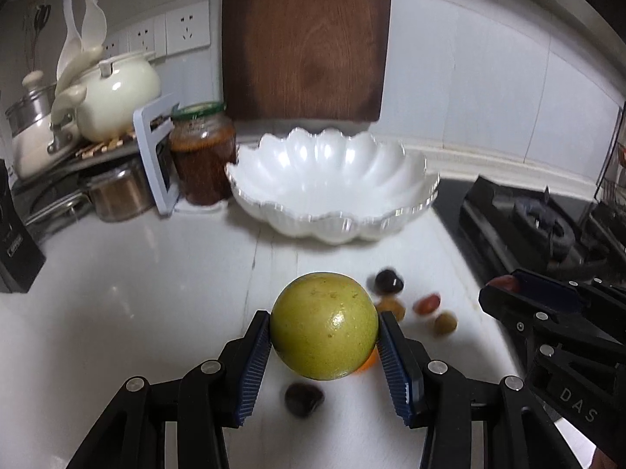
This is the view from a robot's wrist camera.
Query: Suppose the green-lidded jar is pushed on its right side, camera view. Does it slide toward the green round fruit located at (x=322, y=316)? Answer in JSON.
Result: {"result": "no"}
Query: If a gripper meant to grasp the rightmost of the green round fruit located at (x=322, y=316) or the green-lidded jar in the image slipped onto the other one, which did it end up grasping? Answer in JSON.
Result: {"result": "the green-lidded jar"}
